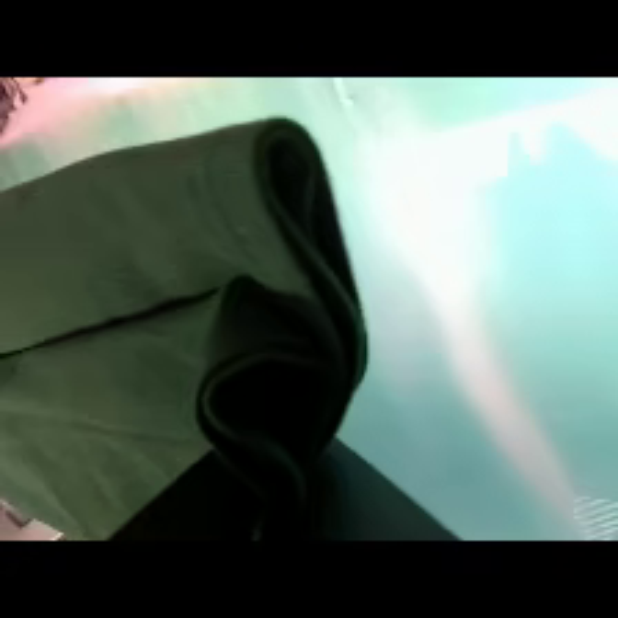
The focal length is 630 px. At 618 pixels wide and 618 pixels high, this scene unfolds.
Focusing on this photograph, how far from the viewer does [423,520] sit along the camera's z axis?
4.21 inches

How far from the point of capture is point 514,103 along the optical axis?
4.74 inches

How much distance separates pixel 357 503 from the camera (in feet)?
0.36

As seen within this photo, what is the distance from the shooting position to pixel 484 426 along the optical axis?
15.9cm

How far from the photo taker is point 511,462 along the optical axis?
159mm
